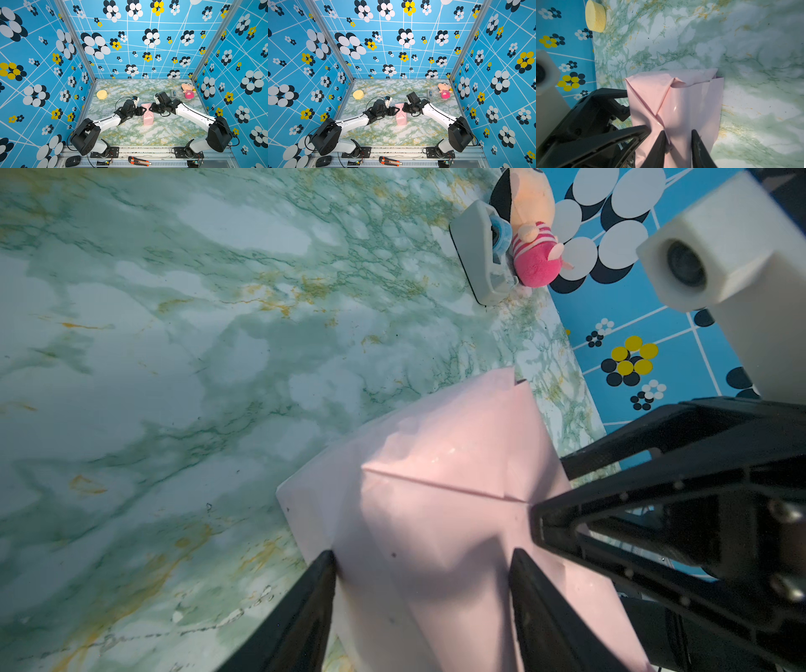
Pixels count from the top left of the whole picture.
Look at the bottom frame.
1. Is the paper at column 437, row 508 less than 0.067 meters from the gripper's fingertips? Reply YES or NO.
YES
